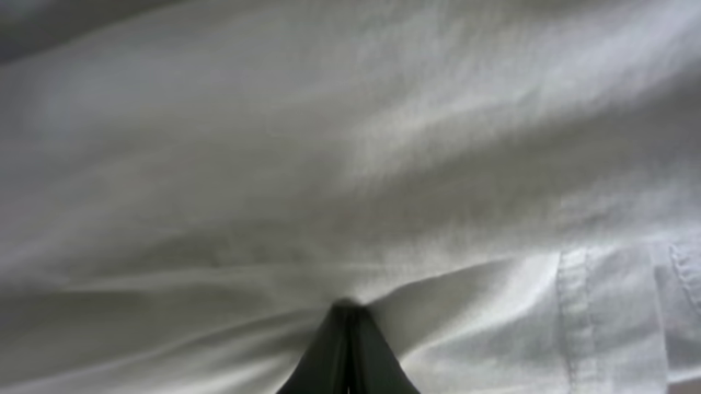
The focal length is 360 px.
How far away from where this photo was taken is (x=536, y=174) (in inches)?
3.49

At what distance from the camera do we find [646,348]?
102 mm

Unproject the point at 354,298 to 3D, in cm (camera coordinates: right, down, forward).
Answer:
(0.2, 2.9, 9.9)

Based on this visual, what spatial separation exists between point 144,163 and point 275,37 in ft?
0.156

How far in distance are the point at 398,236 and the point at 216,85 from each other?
0.193 ft

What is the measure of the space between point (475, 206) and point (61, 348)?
0.406ft

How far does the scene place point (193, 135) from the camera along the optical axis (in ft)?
0.295

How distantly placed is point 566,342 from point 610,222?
1.47 inches

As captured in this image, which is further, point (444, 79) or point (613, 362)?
point (613, 362)

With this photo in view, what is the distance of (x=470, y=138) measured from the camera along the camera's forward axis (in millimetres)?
87

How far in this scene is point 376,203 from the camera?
9.3 cm

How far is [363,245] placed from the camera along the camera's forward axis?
0.095 m

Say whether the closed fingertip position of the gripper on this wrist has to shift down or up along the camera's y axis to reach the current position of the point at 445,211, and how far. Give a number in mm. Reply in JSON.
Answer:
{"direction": "up", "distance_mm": 31}

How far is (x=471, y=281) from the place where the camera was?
0.321 feet

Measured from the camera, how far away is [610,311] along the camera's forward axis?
9.8 centimetres

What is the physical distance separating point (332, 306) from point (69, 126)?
0.260 ft

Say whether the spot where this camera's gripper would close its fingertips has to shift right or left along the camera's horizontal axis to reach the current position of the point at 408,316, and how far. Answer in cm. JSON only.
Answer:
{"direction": "right", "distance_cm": 1.7}

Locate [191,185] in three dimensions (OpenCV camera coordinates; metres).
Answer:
(-0.041, -0.003, 0.094)

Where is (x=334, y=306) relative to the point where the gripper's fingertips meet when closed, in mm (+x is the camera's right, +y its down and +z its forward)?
(-3, -4, 4)

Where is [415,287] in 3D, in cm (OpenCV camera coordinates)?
(2.0, 2.6, 10.1)

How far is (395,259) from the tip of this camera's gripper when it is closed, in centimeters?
2.2

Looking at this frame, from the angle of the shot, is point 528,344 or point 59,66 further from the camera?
point 528,344

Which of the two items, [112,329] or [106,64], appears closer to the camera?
[106,64]

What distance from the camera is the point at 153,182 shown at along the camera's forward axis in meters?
0.094

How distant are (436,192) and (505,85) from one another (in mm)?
30
